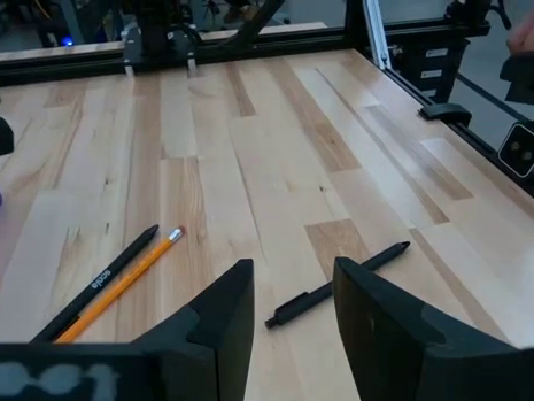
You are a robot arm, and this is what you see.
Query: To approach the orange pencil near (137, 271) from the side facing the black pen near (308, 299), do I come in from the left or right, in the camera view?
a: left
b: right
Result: b
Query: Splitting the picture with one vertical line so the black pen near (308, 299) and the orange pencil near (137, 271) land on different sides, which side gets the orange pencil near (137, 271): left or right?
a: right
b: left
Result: b
